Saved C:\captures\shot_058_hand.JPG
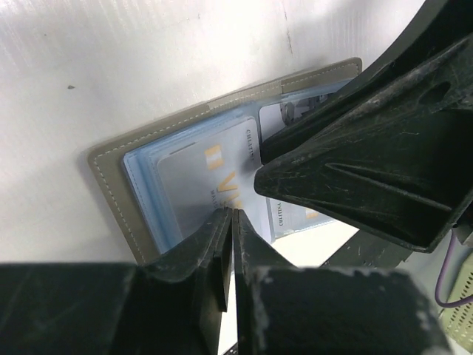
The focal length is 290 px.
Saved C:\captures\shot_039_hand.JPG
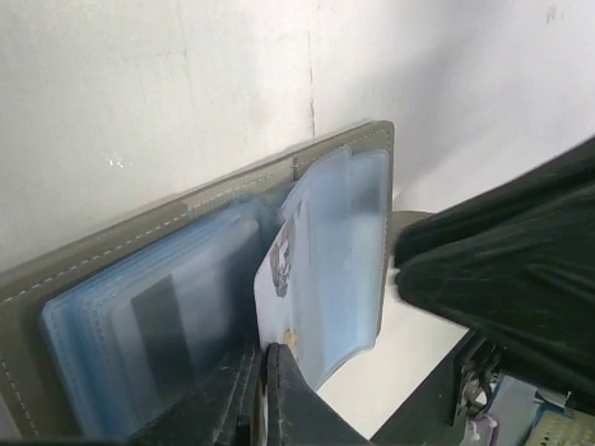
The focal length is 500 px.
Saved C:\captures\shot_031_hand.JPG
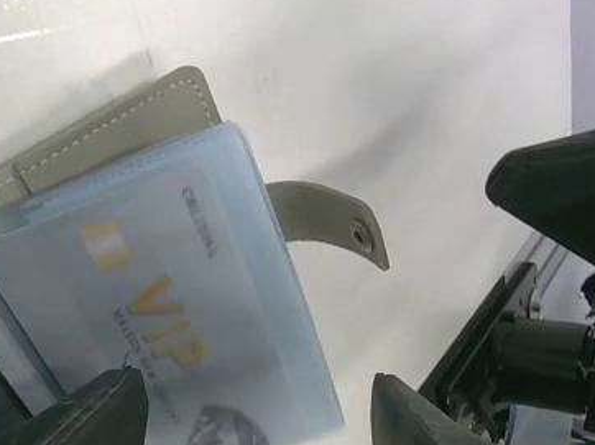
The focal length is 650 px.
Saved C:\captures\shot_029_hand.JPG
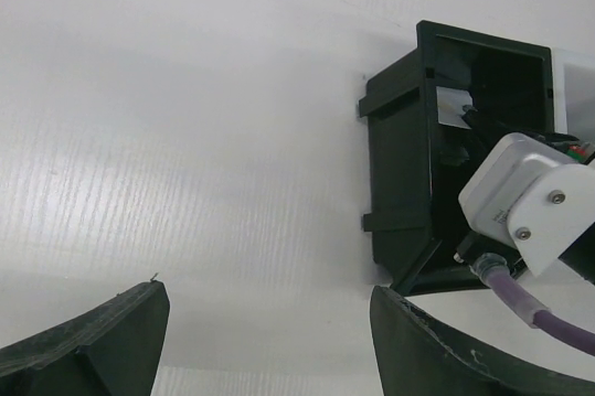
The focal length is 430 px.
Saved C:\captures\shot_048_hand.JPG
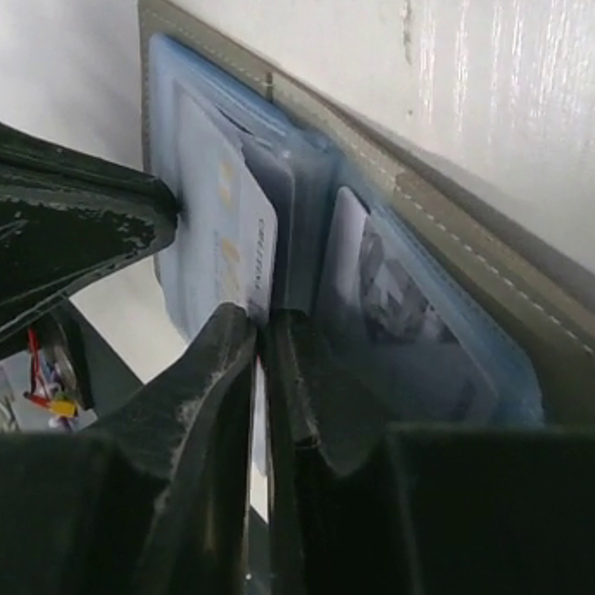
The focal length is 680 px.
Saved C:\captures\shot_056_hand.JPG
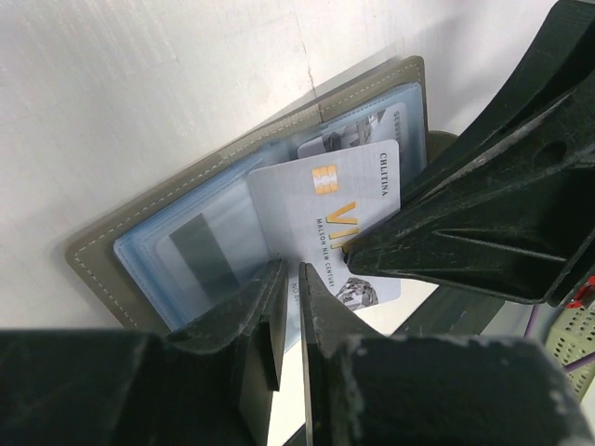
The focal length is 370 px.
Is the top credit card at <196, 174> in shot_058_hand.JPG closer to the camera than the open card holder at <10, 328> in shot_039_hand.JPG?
No.
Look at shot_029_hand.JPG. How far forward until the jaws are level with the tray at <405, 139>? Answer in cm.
Around 16.0 centimeters.
